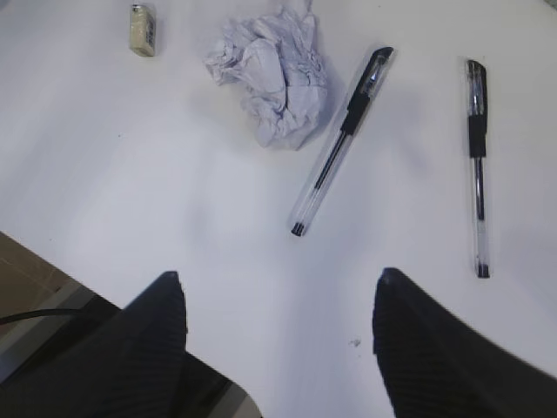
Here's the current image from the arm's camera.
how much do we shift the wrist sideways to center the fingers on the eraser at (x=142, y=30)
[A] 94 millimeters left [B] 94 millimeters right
[A] 94 millimeters left
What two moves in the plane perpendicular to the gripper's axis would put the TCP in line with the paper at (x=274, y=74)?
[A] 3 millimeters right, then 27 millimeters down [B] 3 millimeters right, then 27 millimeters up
[B] 3 millimeters right, then 27 millimeters up
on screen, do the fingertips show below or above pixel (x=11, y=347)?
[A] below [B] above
[B] above
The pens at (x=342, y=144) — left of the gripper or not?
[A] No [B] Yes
[A] No
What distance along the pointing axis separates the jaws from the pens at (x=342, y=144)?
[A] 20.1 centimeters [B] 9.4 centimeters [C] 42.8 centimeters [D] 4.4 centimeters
[A] 20.1 centimeters
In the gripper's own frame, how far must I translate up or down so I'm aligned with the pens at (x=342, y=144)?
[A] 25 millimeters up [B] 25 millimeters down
[B] 25 millimeters down
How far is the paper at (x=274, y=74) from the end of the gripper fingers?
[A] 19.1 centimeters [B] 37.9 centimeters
[A] 19.1 centimeters
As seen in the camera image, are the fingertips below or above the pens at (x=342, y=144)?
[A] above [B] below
[B] below
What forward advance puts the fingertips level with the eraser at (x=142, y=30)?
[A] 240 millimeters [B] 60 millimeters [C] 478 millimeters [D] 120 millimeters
[A] 240 millimeters
